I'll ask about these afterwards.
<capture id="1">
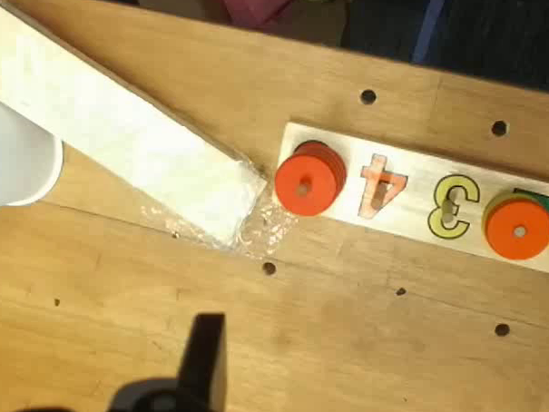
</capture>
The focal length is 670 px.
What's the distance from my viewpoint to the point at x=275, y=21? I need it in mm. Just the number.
1333
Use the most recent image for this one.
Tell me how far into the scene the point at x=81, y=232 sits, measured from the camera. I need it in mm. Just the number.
480
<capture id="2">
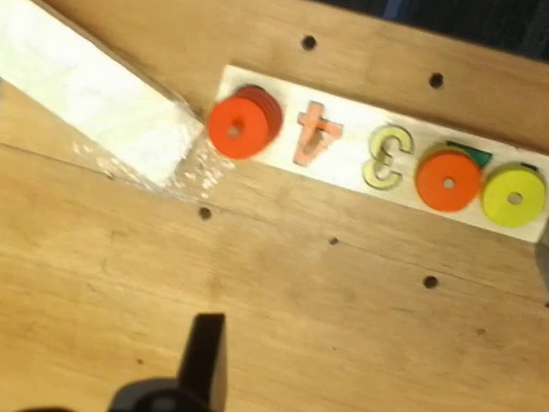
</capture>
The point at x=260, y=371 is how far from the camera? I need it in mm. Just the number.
483
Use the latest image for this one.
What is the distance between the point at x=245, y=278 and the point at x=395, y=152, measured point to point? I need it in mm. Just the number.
137
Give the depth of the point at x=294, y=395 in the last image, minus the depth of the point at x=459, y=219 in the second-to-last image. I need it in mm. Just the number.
77
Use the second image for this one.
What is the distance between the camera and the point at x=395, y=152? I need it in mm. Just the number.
407
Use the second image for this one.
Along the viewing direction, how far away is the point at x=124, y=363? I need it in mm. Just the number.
505
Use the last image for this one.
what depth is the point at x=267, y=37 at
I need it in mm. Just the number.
411
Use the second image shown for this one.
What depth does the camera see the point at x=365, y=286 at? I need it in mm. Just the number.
447
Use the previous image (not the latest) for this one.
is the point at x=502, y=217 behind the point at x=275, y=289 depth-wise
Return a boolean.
false
